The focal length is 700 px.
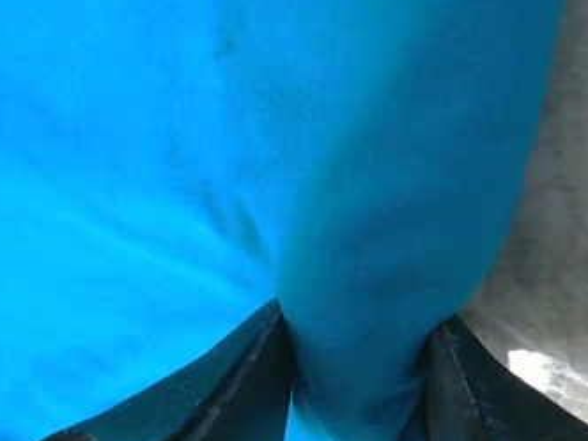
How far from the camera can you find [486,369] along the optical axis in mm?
101

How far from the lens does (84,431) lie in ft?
0.274

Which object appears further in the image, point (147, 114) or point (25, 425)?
point (25, 425)

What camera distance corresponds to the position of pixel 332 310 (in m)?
0.131

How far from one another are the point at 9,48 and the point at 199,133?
4.9 centimetres

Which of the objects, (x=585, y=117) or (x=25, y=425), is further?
(x=25, y=425)

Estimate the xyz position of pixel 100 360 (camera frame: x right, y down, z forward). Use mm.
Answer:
(-51, 37, 190)

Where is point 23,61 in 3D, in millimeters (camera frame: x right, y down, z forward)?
(-59, -35, 162)

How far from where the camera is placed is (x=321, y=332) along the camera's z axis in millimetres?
132

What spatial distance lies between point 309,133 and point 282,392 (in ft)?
0.164

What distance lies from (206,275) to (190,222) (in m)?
0.013

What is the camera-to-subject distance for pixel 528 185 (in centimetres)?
13.0

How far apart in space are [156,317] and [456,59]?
9.9 cm

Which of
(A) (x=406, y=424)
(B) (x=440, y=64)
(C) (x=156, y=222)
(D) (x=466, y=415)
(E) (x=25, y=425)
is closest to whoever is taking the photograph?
(D) (x=466, y=415)

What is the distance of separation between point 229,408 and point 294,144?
0.058m

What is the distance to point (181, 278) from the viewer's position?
0.545ft

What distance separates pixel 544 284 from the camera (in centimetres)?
13.5

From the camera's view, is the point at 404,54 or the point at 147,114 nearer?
the point at 404,54

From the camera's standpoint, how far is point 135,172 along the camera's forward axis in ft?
0.522

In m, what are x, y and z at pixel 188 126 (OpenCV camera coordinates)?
(-0.022, -0.019, 0.149)

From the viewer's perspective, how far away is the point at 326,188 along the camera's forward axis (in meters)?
0.131

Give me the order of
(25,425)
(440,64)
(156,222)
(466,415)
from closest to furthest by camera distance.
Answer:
(466,415), (440,64), (156,222), (25,425)

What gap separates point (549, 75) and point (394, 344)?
5.7 centimetres
